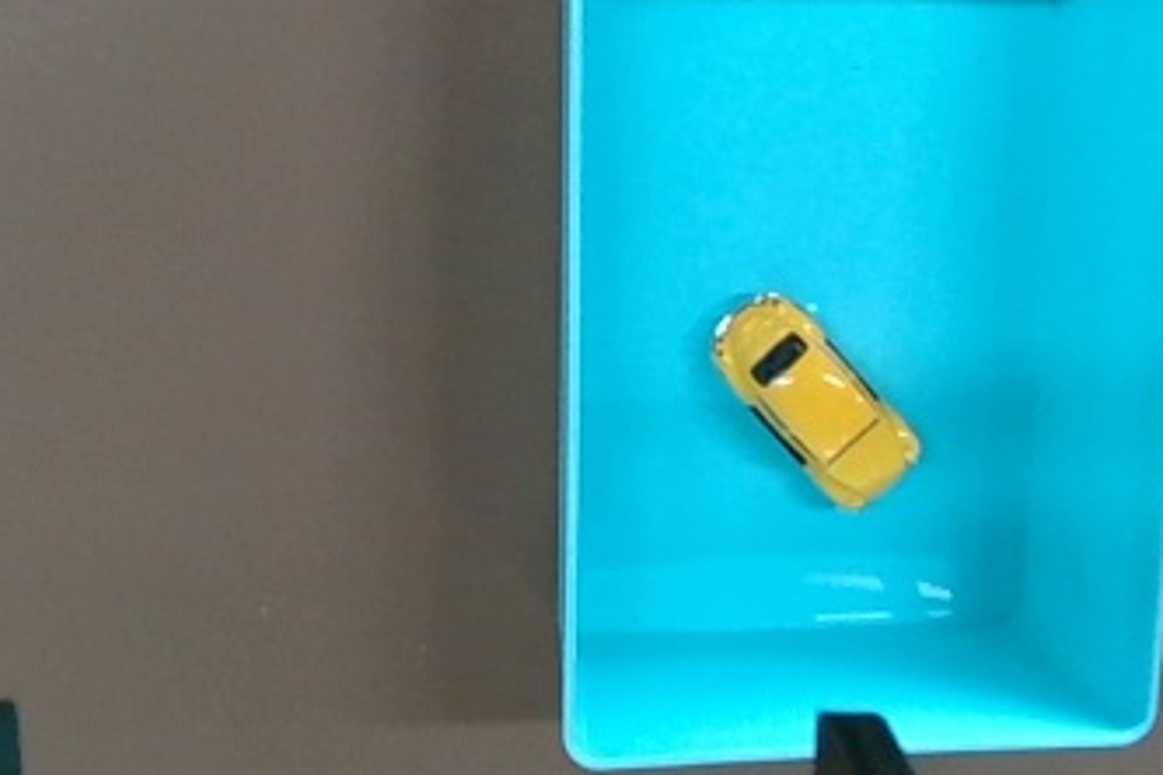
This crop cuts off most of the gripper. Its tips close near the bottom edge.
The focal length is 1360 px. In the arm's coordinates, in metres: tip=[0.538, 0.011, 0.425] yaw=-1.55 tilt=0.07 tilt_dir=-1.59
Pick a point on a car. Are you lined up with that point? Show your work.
Car: pixel (815, 403)
Spot straight below the gripper: (413, 270)
Offset right in the picture ≈ 0.170 m
Offset up in the picture ≈ -0.057 m
Picture right, in the arm's axes = (cos(yaw), sin(yaw)) = (cos(-1.55), sin(-1.55)) = (0.021, -1.000)
Picture up, in the arm's axes = (-sin(yaw), cos(yaw)) = (1.000, 0.021)
Move = offset right · picture right + offset up · picture up = 0.170 · (0.021, -1.000) + (-0.057) · (1.000, 0.021) = (-0.053, -0.171) m
Target = tip + move = (0.538, 0.011) + (-0.053, -0.171) = (0.485, -0.160) m
Length of the move = √((-0.053)² + (-0.171)²) = 0.179 m
Lined up (within 0.02 m)? 0.179 ≥ 0.02, so no
